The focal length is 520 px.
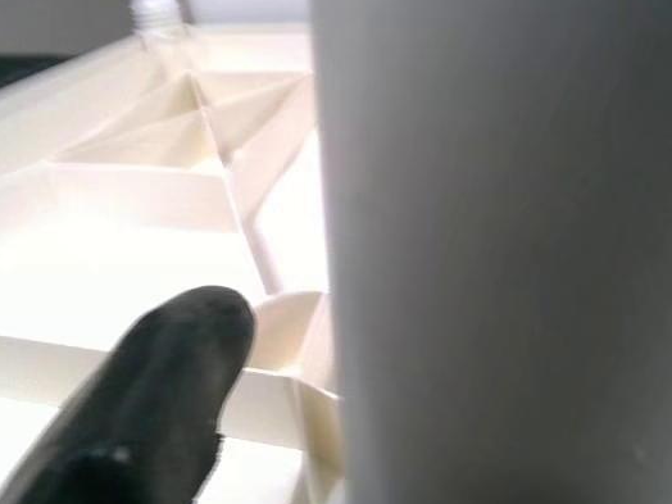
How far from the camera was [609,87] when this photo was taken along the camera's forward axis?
4.08 inches

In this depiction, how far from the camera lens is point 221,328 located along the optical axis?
0.09m

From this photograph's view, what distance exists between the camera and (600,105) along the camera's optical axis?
106 millimetres

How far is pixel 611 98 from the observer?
104mm

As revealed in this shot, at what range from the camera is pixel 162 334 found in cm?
7.3

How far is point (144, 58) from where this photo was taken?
19.26 inches

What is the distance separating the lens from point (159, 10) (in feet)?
1.69

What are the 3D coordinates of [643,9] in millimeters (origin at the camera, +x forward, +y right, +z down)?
(97, 59, -47)

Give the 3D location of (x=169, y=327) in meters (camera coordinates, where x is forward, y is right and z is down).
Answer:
(0.075, -0.024, 0.011)

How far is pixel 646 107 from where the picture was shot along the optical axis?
4.01 inches
